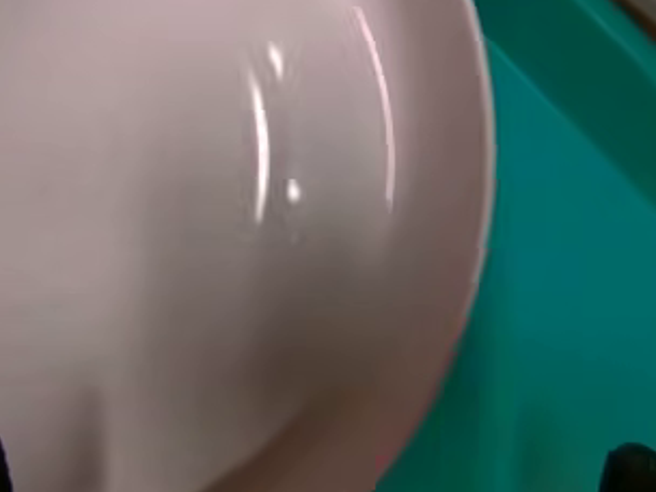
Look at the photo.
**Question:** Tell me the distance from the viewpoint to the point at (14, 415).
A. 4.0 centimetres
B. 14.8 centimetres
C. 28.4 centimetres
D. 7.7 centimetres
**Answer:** B. 14.8 centimetres

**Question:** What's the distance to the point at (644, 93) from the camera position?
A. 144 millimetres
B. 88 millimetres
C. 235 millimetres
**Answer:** A. 144 millimetres

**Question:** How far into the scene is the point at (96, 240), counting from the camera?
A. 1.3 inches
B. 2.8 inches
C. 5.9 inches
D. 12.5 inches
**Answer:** C. 5.9 inches

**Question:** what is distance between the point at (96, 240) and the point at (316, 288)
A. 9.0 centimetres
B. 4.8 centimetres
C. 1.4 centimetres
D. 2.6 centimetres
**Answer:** B. 4.8 centimetres

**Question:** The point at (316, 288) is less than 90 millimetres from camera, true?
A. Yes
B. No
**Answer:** B. No

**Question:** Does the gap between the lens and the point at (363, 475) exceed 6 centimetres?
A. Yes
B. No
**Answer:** A. Yes

